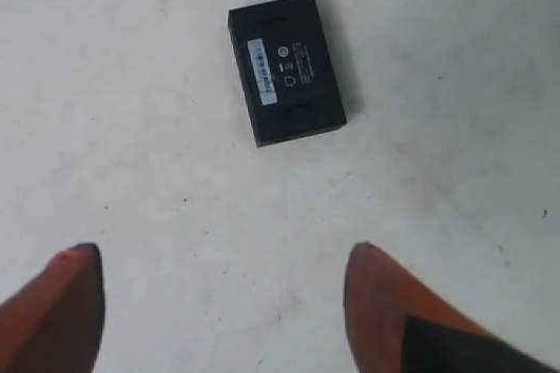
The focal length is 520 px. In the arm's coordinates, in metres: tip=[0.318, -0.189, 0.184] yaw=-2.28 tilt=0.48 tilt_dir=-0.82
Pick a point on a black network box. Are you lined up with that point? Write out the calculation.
Black network box: at (287, 73)
Going straight down, the gripper lands at: (205, 231)
Gap right in the image ≈ 0.047 m
Gap up in the image ≈ 0.093 m
Image right, in the arm's axes = (cos(yaw), sin(yaw)) = (cos(-2.28), sin(-2.28)) = (-0.651, -0.759)
Image up, in the arm's axes = (-sin(yaw), cos(yaw)) = (0.759, -0.651)
Move = gap right × image right + gap up × image up = 0.047 × (-0.651, -0.759) + 0.093 × (0.759, -0.651) = (0.040, -0.096) m
Target = tip + move = (0.318, -0.189) + (0.040, -0.096) = (0.358, -0.285) m
Length of the move = √(0.040² + (-0.096)²) = 0.104 m
Lined up (within 0.02 m)? 0.104 ≥ 0.02, so no
